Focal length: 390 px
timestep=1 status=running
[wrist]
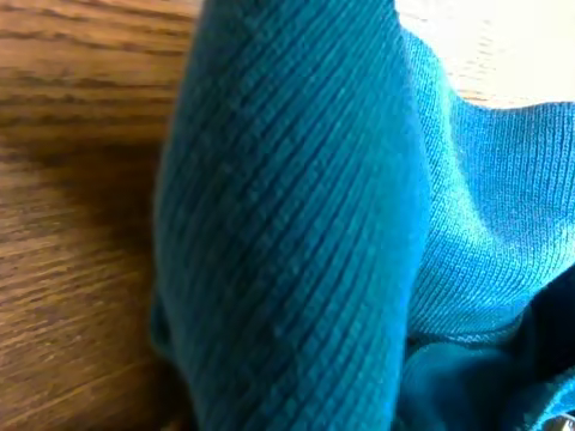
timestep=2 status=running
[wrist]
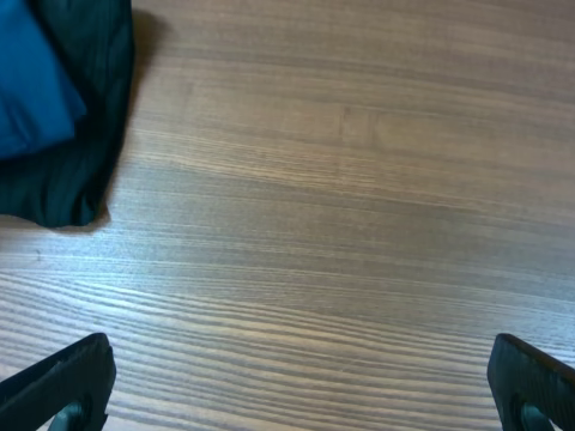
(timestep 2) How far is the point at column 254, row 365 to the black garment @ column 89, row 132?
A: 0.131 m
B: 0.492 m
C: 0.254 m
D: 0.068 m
C
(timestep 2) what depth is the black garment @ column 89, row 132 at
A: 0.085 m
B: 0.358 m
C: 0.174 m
B
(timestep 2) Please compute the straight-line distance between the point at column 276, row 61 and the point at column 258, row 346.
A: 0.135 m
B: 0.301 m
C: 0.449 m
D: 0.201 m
B
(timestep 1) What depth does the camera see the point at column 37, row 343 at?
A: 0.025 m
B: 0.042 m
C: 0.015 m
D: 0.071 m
D
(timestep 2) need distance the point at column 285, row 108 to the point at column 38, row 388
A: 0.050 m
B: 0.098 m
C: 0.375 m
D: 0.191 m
C
